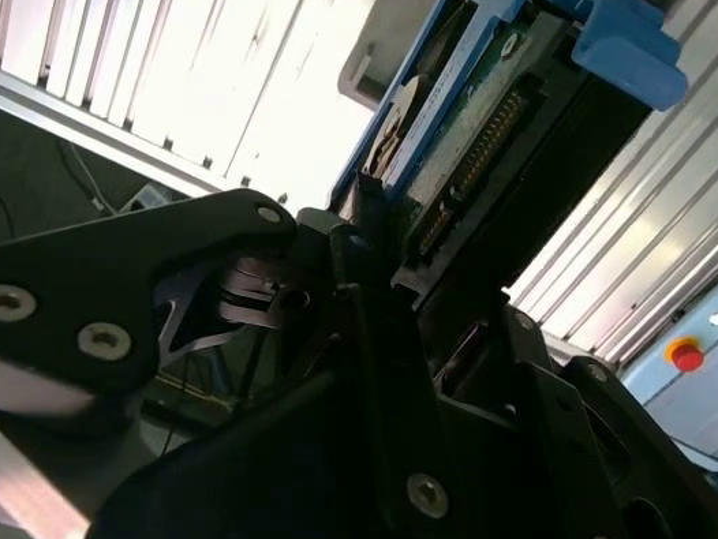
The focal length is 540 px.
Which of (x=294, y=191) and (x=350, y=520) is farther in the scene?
(x=294, y=191)

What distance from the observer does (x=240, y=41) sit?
470 millimetres

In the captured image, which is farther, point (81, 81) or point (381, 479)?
point (81, 81)

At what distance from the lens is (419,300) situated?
12.7 cm

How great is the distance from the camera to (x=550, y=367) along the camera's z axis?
0.114 m

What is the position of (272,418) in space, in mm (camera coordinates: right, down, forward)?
(-12, 20, 74)

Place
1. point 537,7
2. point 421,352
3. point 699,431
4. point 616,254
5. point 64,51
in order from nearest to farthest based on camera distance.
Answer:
point 421,352 → point 537,7 → point 64,51 → point 616,254 → point 699,431

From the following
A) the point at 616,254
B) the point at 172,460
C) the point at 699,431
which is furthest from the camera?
the point at 699,431

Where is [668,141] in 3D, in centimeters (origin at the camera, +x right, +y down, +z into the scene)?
(29.1, -12.1, 49.6)

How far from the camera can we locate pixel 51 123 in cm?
51.3

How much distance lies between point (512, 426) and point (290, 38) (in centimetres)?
44.6

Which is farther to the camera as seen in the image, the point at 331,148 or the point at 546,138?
the point at 331,148

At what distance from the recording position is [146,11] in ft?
1.512

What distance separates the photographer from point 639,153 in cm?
50.4

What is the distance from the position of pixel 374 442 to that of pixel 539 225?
6.6 cm

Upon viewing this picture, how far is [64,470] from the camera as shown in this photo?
0.065m

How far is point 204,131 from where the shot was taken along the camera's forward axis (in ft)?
1.688

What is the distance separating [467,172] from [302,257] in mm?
39

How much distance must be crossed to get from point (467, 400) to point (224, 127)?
1.478 ft

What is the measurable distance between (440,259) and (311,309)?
0.031 metres

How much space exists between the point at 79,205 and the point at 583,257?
135.9cm

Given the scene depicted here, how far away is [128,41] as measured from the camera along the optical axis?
18.68 inches

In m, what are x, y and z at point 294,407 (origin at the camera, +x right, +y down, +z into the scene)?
(-0.009, 0.020, 0.078)
